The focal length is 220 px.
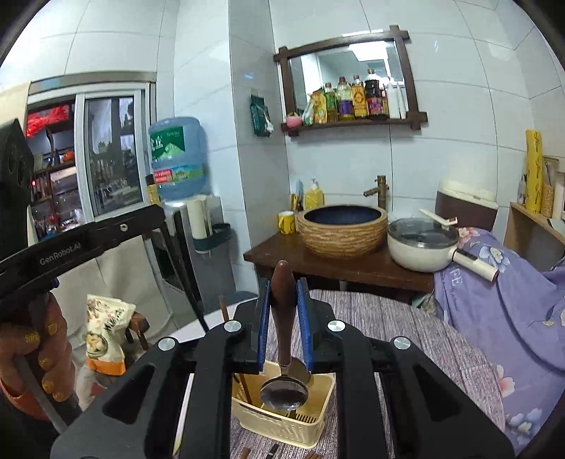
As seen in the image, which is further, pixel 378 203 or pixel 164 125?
pixel 378 203

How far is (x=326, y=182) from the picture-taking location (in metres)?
1.150

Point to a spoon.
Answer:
(284, 392)

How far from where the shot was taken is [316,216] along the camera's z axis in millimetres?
1014

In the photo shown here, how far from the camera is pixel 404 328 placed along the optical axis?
16.46 inches

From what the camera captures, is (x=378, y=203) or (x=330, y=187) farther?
(x=330, y=187)

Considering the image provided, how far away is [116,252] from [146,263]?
0.198 metres

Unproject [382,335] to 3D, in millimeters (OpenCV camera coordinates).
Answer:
(230, 246, 416)

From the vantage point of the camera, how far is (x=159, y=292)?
109.4 cm

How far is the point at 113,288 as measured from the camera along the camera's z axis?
2.748 ft

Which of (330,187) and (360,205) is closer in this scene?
(360,205)

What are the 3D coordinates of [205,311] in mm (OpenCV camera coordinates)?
(-387, 423, 995)

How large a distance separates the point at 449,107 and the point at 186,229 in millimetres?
1345

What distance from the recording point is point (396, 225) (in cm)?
73.0

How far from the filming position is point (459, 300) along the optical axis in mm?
483

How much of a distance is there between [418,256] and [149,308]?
1334 millimetres

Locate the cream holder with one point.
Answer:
(283, 427)

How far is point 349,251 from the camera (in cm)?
76.2

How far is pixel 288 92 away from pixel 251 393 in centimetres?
129.4

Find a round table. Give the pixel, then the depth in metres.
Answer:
[432,347], 0.335 metres
